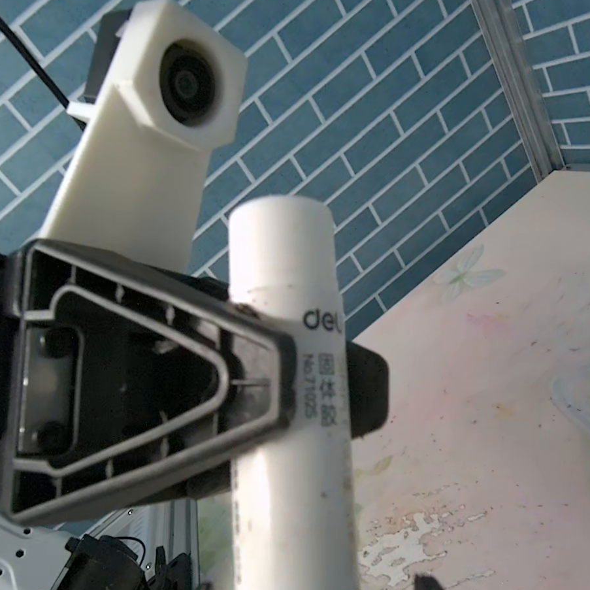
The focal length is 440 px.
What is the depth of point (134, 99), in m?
0.129
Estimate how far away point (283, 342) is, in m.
0.077
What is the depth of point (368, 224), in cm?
69.6
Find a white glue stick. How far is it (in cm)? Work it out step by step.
Pixel: (296, 581)
Edges: (236, 459), (349, 453)
Span in pixels = √((349 - 236)² + (459 - 453)²) = 113 px
Actual span ≈ 2.2 cm
Distance = focal length · actual span / span in pixels = 440 · 2.2 / 113 = 8.6 cm
